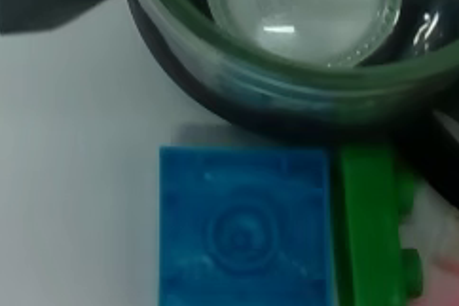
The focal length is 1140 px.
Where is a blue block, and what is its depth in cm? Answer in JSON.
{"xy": [245, 213], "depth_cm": 21.5}
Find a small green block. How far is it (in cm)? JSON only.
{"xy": [380, 276], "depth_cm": 21.0}
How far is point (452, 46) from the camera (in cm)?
19.0
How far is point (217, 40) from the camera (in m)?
0.186
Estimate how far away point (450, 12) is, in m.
0.222
